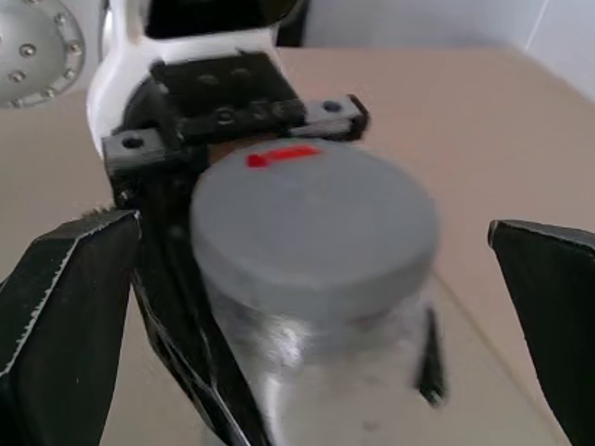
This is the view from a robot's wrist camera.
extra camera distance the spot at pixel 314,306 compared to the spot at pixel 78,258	2.2 cm.
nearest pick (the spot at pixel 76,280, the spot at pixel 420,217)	The spot at pixel 76,280.
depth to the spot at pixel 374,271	9.8 cm.
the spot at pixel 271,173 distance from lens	11.8 cm.
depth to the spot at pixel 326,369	10.5 cm.
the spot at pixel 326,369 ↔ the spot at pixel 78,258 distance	5.0 cm.
